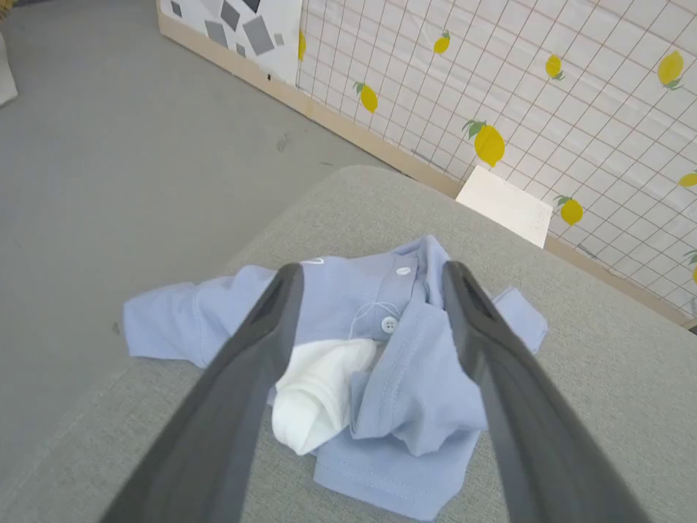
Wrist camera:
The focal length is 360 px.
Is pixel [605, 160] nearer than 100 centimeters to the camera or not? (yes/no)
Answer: Yes
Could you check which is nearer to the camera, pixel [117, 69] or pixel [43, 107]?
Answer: Pixel [43, 107]
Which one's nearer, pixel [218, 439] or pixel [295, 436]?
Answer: Pixel [218, 439]
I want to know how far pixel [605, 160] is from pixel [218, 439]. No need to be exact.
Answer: About 93 centimeters
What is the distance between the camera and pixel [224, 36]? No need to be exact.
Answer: About 106 centimeters
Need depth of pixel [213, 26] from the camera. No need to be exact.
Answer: About 105 centimeters
